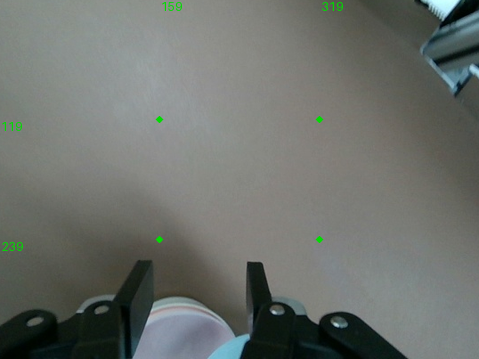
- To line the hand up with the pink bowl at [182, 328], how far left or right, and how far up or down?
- 2.4 cm left; 11.0 cm down.
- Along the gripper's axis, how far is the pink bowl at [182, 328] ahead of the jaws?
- 13.3 cm.
